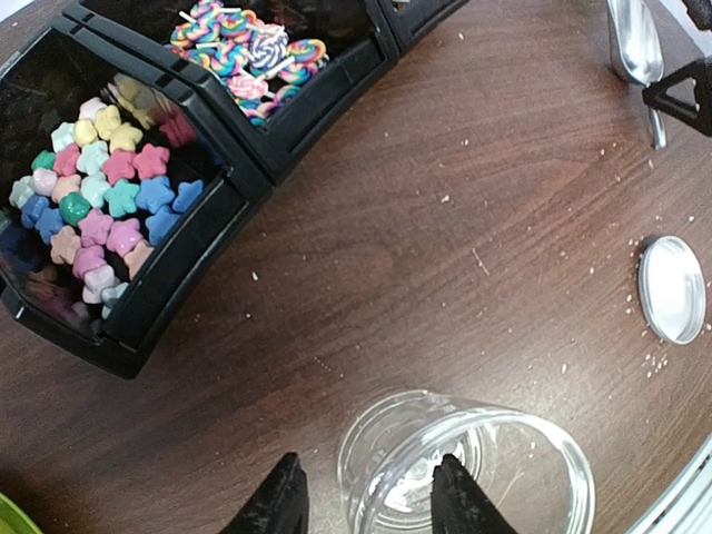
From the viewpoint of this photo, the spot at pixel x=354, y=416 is 0.19 metres away.
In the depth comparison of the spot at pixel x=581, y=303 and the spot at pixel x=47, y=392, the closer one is the spot at pixel x=47, y=392.
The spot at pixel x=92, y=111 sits 0.19 metres from the camera.
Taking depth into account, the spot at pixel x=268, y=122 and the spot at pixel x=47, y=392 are 0.21 metres apart.
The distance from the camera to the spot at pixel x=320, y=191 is 0.21 metres.
